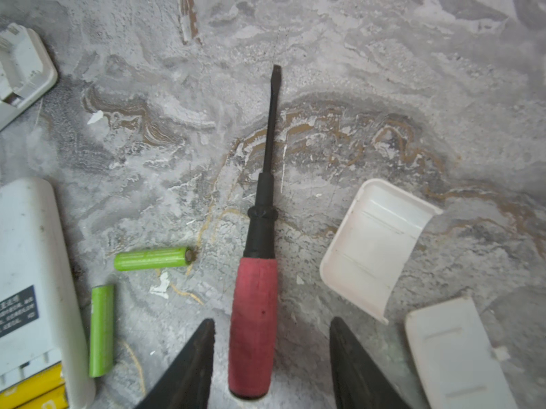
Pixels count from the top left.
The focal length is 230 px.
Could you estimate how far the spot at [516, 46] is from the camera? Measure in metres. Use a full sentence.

The spot at [516, 46] sits 0.122 metres from the camera.

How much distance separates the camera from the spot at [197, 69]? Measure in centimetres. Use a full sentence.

Seen from the camera, the spot at [197, 69] lies at a depth of 14.9 centimetres.

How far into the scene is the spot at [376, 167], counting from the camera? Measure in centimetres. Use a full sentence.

The spot at [376, 167] lies at roughly 12.4 centimetres from the camera.

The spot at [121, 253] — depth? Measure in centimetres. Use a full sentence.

The spot at [121, 253] has a depth from the camera of 13.1 centimetres.

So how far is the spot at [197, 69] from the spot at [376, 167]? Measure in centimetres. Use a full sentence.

A string stretched from the spot at [197, 69] to the spot at [376, 167] would measure 12.7 centimetres.

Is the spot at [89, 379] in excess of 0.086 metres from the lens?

yes

